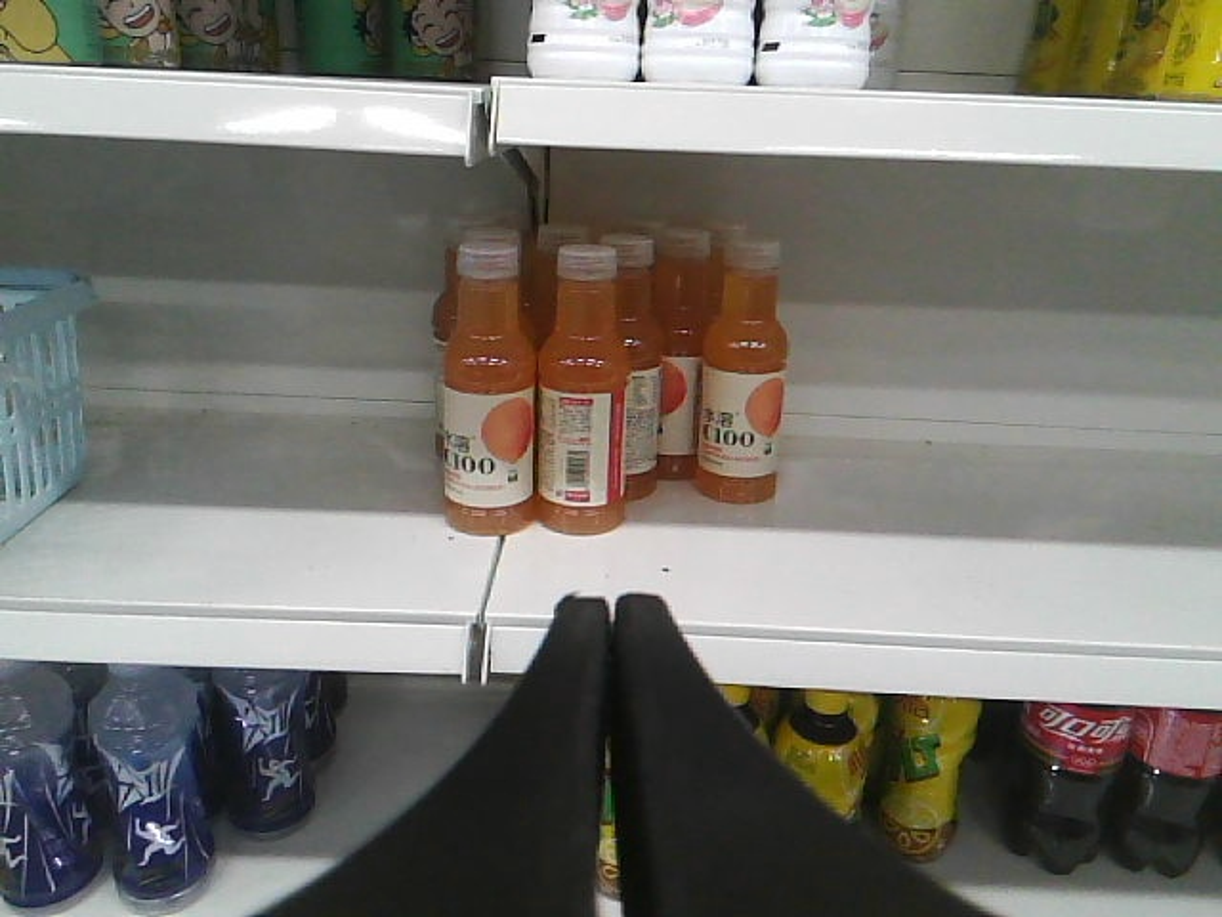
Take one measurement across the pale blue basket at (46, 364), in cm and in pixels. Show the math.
Actual size ≈ 16.8 cm
Endpoints: (46, 272), (46, 507)
Size in pixels = 507 - 272 = 235 px
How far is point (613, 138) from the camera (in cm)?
45.2
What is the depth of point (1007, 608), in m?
0.59
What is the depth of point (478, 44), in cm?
74.2
